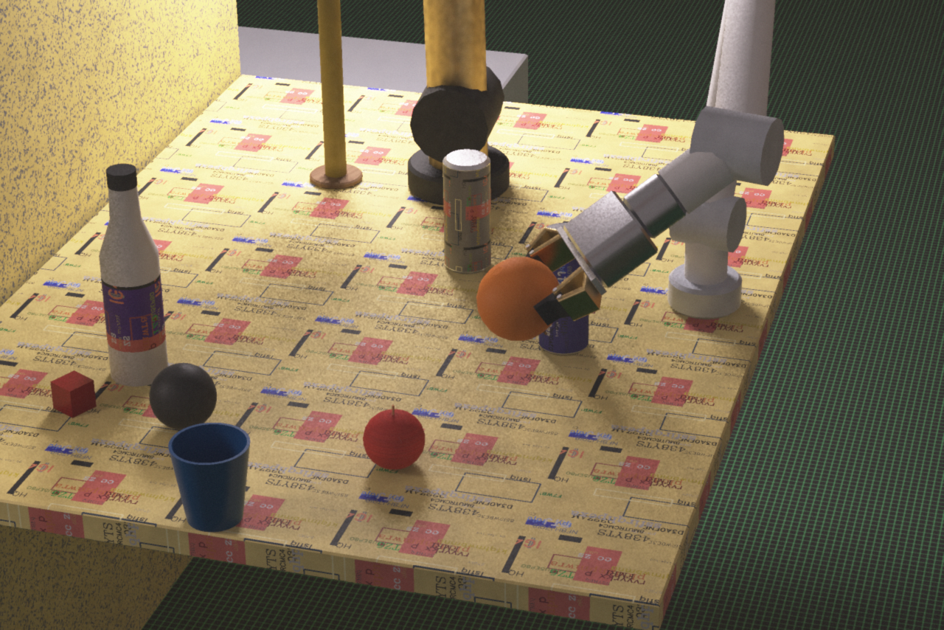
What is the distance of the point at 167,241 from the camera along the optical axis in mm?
2565

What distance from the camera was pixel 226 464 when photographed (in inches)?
77.94

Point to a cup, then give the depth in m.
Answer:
(211, 473), 1.980 m

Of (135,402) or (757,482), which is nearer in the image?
(135,402)

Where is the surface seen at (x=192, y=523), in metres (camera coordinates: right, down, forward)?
(-0.257, 0.192, 2.023)

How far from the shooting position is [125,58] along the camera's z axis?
8.768 feet

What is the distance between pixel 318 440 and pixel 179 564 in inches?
37.45

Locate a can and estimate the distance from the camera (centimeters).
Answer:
[467,211], 244.1 centimeters

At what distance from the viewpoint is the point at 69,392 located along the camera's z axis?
2.19 metres

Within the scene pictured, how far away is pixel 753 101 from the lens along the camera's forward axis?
197.2 cm

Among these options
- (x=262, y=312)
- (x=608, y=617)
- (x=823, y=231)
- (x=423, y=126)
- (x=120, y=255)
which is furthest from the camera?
(x=823, y=231)

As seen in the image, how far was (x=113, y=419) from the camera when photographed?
220.4 cm

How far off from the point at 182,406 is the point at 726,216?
2.013ft

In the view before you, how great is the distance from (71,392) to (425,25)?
2.195 ft

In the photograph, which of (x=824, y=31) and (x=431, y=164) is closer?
(x=431, y=164)

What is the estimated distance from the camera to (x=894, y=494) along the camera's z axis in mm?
3226

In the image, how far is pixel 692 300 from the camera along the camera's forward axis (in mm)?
2370

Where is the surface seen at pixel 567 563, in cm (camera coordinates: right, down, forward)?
(8.6, 22.3, 197.0)

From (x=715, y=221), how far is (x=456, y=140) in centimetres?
41.0
